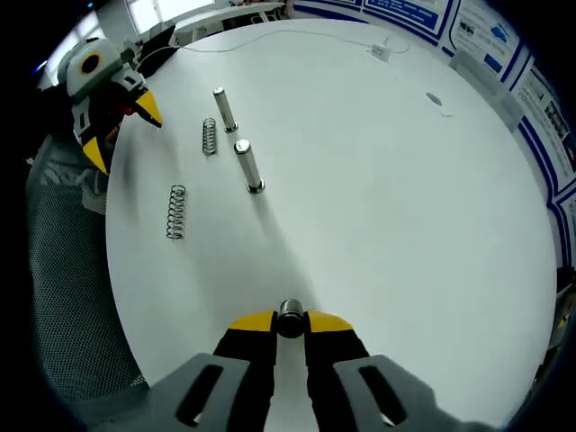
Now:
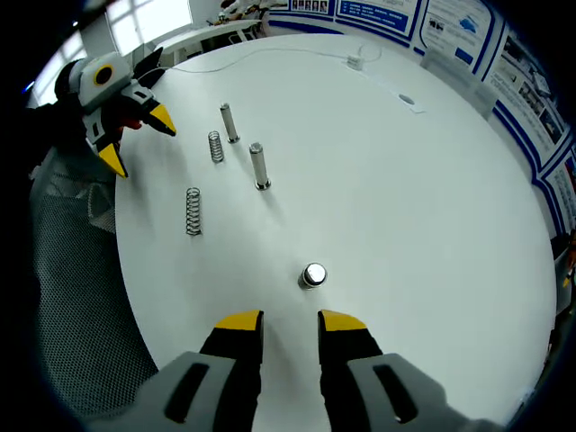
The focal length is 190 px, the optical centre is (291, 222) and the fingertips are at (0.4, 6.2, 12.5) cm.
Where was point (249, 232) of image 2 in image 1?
[236, 239]
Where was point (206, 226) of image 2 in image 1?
[190, 229]
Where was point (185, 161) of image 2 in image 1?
[177, 151]
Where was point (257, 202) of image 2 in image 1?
[248, 207]
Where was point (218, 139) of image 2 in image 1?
[213, 127]
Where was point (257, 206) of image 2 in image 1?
[247, 211]
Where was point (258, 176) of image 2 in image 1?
[249, 178]
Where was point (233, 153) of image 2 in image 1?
[228, 145]
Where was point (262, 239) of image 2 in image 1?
[249, 246]
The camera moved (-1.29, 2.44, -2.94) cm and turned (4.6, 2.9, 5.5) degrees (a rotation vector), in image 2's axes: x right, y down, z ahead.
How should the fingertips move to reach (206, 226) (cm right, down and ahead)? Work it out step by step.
Match in image 1: (190, 229)
Lens distortion: small
Corrected for the turn = (190, 229) rotated by (-4.6, -2.9, -5.5) degrees = (178, 255)
Disparity in y = 255 − 226 = 29 px
Pixels from centre = 255 − 222 = 33 px
Depth = (focal length × move down − pixels from centre × move ahead) ÷ disparity = (190 × 2.44 − 33 × (-2.94)) ÷ 29 = (463.6 − (-97.02)) ÷ 29 = 560.62 ÷ 29 = 19.3 cm
Right of the camera ≈ -9.2 cm
Down from the camera ≈ 0.4 cm
Offset = (right, down, depth) − fingertips = (-9.2, 0.4, 19.3) − (0.4, 6.2, 12.5) = (-9.6, -5.8, 6.8) cm
Between the fingers? no
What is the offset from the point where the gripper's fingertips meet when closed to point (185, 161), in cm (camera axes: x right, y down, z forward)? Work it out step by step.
Match in image 1: (177, 151)
Lens distortion: too large to triangulate
Depth by eye ≈ 21.9 cm
Right of the camera ≈ -14.2 cm
Down from the camera ≈ -8.3 cm
Offset = (right, down, depth) − fingertips = (-14.2, -8.3, 21.9) − (0.4, 6.2, 12.5) = (-14.6, -14.5, 9.4) cm
Between the fingers? no
